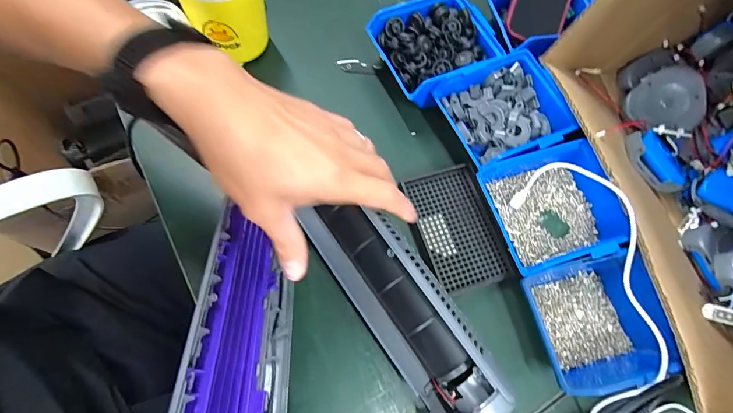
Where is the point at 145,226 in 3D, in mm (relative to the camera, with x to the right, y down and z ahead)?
(-329, 29, 537)

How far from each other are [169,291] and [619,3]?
62.5 cm

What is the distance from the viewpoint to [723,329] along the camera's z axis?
0.366 m

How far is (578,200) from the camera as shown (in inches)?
16.11

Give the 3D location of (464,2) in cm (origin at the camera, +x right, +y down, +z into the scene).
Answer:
(12.3, -25.7, 45.3)

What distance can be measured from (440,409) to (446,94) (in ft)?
1.121

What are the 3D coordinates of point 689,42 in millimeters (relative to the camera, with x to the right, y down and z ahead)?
(397, -201, 443)

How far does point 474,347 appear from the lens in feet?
0.971

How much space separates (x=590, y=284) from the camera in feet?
1.290

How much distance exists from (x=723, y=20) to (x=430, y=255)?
1.458ft

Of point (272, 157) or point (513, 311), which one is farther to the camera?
point (513, 311)

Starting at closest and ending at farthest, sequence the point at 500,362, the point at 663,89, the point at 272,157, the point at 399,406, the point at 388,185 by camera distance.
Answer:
1. the point at 272,157
2. the point at 388,185
3. the point at 399,406
4. the point at 500,362
5. the point at 663,89

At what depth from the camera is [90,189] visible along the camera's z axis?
505mm

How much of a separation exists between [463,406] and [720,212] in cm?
35.0

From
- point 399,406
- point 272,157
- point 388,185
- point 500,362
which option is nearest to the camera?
point 272,157

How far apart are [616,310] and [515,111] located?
9.67 inches

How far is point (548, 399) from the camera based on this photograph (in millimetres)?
354

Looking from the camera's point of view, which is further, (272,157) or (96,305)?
(96,305)

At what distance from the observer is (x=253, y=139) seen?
0.220 m

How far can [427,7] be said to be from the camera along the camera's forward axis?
453 millimetres

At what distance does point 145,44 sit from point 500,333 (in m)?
0.392

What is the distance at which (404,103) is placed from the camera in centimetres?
48.8

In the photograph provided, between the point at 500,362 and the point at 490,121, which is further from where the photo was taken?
the point at 490,121
